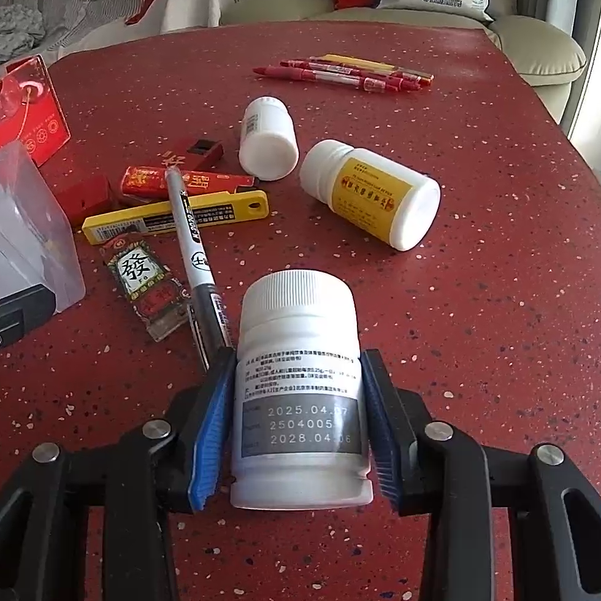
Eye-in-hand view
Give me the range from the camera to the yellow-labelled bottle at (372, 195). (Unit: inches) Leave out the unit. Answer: 6.1
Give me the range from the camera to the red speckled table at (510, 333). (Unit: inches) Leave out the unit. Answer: 5.4
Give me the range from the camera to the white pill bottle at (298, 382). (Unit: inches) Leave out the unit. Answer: 3.3
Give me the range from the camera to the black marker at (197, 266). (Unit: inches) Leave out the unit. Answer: 6.0
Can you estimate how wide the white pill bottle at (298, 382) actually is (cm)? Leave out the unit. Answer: 3.2
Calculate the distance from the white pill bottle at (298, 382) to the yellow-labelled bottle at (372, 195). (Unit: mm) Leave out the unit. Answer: 97
